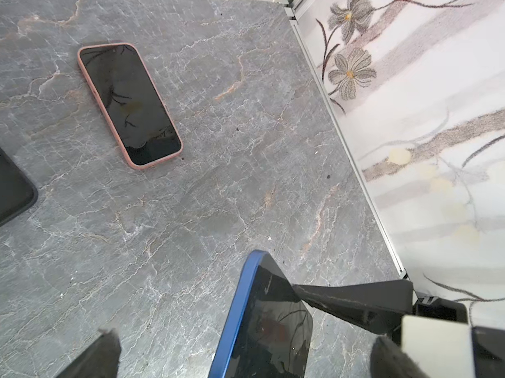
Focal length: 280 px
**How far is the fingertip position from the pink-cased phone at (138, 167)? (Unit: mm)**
278 millimetres

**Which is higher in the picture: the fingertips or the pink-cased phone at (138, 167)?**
the pink-cased phone at (138, 167)

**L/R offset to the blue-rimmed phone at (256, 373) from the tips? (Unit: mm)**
7 millimetres to the right

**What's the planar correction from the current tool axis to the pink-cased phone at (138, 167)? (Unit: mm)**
124 millimetres to the left, 37 millimetres down

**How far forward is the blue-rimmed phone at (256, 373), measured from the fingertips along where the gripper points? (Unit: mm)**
25 millimetres

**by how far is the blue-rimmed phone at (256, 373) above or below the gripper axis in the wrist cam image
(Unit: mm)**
54 millimetres down

